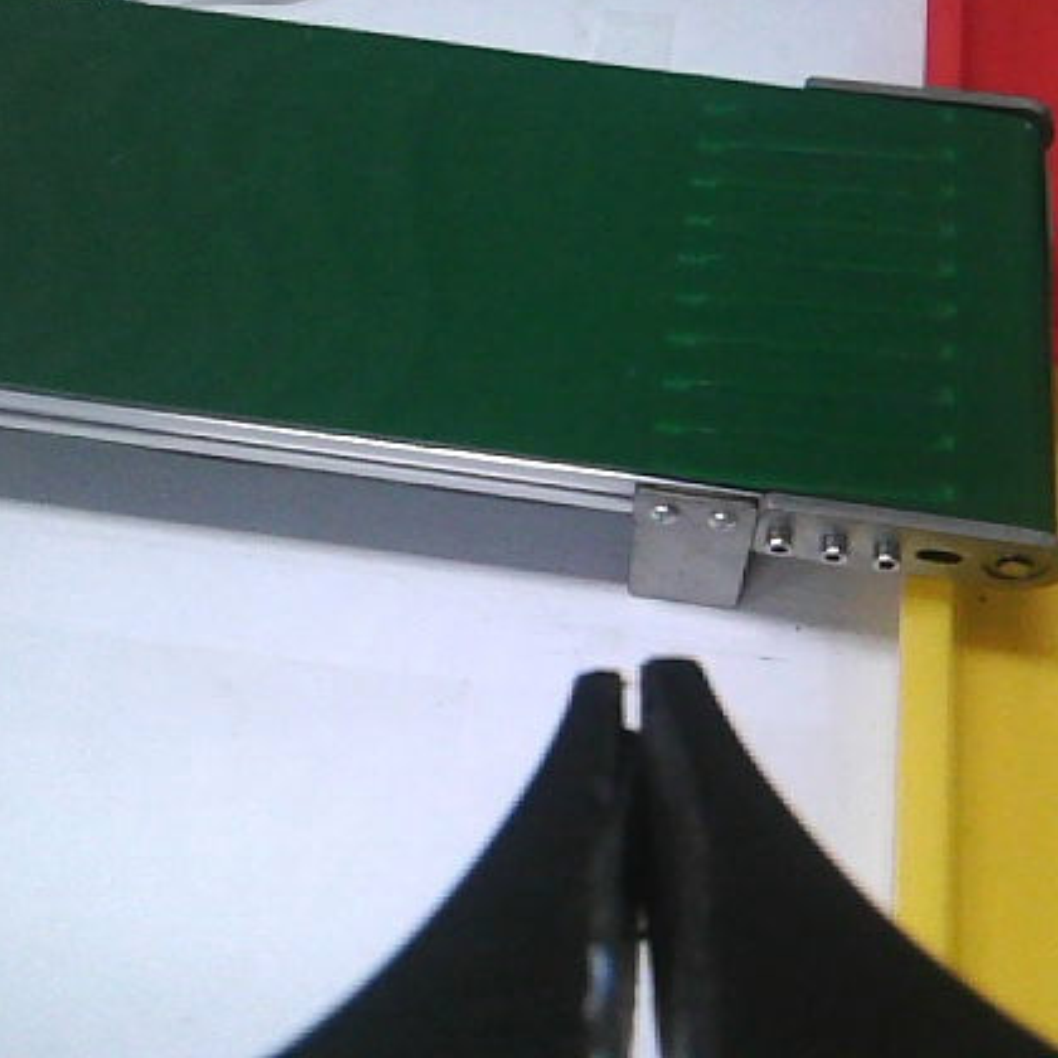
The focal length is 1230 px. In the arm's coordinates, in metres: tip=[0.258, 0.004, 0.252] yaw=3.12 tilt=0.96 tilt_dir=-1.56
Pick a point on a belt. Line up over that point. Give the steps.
Belt: at (434, 250)
Where the gripper would land: below the picture
Offset right in the picture ~ -0.066 m
Offset up in the picture ~ 0.211 m
Picture right, in the arm's axes = (cos(yaw), sin(yaw)) = (cos(3.12), sin(3.12)) = (-1.000, 0.022)
Picture up, in the arm's axes = (-sin(yaw), cos(yaw)) = (-0.022, -1.000)
Move = offset right * picture right + offset up * picture up = -0.066 * (-1.000, 0.022) + 0.211 * (-0.022, -1.000) = (0.061, -0.212) m
Target = tip + move = (0.258, 0.004) + (0.061, -0.212) = (0.319, -0.208) m
Length of the move = sqrt(0.061**2 + (-0.212)**2) = 0.221 m
Lined up before moving (within 0.02 m)? 0.221 >= 0.02, so no
